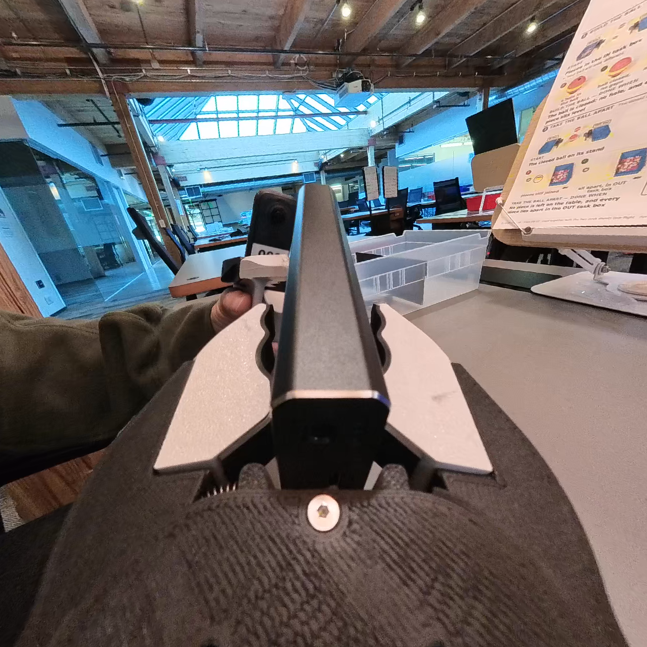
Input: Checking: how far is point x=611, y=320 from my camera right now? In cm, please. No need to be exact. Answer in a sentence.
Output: The estimated depth of point x=611, y=320 from the camera is 33 cm.
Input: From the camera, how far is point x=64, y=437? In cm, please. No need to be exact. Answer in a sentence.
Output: Point x=64, y=437 has a depth from the camera of 28 cm.
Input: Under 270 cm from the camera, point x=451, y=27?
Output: no
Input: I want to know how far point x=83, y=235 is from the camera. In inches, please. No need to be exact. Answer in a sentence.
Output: The depth of point x=83, y=235 is 181 in.
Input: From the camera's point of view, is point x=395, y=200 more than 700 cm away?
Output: no
